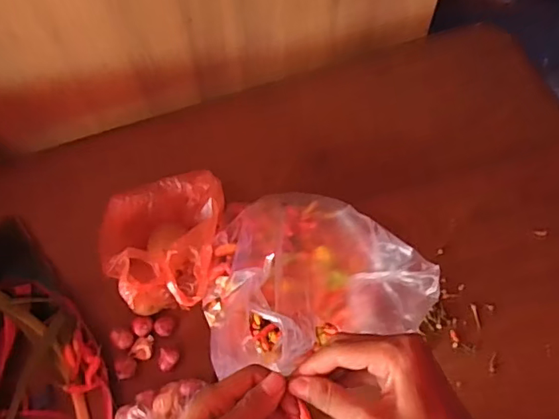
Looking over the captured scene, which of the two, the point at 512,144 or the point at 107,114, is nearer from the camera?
the point at 512,144

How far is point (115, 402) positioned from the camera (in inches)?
25.10

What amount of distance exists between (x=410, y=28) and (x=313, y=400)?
2.541 feet

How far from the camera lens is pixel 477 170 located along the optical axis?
0.759 m

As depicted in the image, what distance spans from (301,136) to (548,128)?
0.371 m

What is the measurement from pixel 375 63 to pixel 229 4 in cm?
24.0

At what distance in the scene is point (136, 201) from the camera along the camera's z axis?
2.331 ft

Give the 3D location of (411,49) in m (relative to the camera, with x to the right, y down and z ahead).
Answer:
(0.211, -0.255, 0.830)

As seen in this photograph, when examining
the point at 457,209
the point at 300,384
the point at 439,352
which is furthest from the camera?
the point at 457,209

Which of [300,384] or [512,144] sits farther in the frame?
[512,144]

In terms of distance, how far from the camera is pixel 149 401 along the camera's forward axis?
627mm

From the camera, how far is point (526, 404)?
640mm

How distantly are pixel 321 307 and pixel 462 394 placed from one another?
0.202 m

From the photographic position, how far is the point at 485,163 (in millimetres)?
761

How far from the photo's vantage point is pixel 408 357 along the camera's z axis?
32.0 cm

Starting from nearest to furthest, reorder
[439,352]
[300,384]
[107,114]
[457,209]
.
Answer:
[300,384], [439,352], [457,209], [107,114]

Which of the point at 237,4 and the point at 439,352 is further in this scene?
the point at 237,4

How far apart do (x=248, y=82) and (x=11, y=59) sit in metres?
0.371

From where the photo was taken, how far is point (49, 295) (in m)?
0.701

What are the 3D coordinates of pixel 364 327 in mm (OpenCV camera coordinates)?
(100, 139, 614)

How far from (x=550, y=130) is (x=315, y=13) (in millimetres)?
402

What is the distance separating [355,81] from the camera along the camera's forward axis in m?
0.796

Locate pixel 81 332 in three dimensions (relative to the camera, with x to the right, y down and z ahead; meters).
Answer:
(-0.256, 0.159, 0.669)
